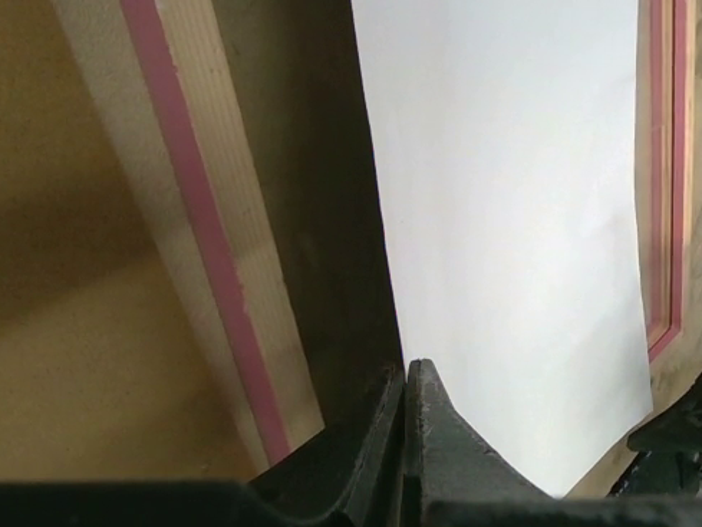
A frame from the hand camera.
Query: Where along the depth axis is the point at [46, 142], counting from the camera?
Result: 6 inches
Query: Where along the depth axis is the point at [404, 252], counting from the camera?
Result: 9 inches
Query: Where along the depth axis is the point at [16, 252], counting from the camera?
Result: 6 inches
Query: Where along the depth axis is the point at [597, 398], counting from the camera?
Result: 15 inches
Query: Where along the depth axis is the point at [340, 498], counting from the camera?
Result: 3 inches
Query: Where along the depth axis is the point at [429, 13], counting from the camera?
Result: 9 inches
